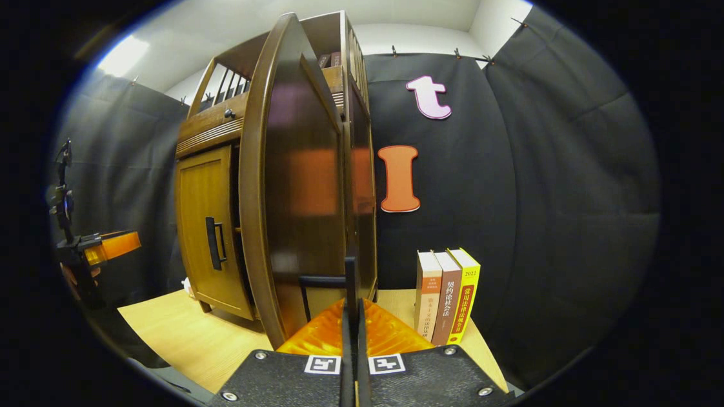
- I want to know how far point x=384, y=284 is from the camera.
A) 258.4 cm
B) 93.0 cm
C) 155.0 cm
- B
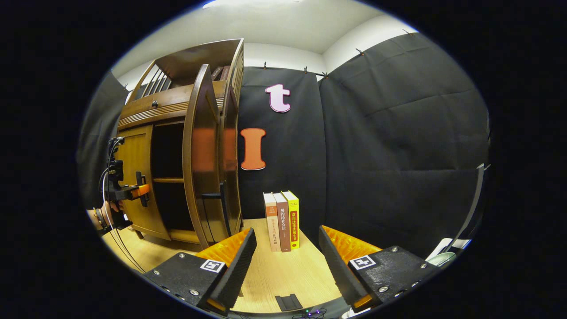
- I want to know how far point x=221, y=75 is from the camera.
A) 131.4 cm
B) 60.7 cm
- B
